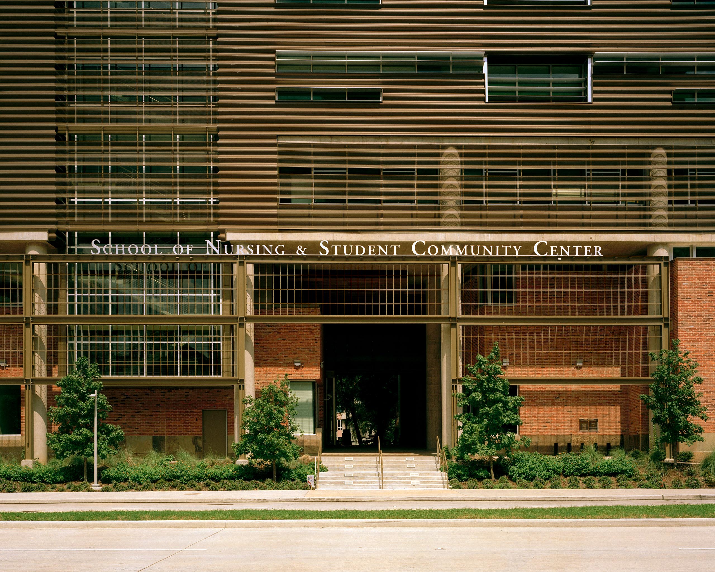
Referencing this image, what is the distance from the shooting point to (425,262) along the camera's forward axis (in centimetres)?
2803

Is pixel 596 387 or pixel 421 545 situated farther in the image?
pixel 596 387

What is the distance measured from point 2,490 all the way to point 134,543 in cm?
1241

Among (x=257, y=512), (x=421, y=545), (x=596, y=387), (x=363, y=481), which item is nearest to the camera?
(x=421, y=545)

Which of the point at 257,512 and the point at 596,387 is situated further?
the point at 596,387

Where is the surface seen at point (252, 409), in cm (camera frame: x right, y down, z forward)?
(-394, 464, 2455)

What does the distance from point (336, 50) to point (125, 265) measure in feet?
44.4

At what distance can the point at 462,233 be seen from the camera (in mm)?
28859

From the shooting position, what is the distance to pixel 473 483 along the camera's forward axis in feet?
78.5

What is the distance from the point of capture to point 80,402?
24703 millimetres

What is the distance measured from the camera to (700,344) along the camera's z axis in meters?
27.7

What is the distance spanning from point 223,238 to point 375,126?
848 centimetres

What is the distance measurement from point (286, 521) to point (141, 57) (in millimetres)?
22381

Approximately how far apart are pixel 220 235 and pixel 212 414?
26.5ft

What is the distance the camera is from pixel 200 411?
29.5 meters

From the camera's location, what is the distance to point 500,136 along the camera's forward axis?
29312 mm

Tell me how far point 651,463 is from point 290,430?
46.9ft

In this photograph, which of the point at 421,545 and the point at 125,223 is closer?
the point at 421,545

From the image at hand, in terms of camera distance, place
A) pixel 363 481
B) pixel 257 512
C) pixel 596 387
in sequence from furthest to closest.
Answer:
pixel 596 387
pixel 363 481
pixel 257 512

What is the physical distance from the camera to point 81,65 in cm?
2994

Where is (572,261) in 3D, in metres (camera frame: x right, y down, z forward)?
(9.31, -1.06, 28.19)

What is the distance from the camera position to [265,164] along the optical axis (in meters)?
29.1

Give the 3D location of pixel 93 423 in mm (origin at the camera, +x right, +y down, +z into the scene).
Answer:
(-10095, 5259, 24906)
